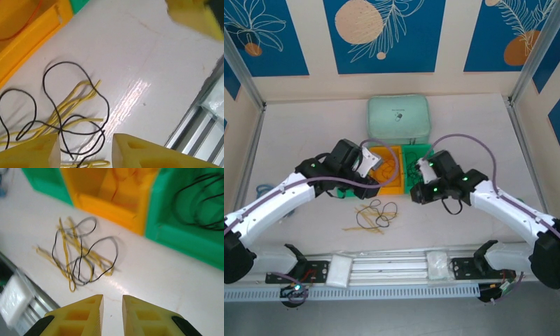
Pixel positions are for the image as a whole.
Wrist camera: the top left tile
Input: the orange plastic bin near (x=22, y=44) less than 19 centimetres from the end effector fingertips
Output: yes
